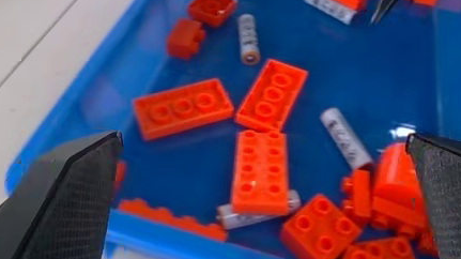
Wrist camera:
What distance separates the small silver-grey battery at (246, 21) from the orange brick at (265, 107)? 8.4 cm
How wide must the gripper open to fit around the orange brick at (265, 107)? 2.9 cm
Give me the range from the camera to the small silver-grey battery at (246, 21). 32.4 cm
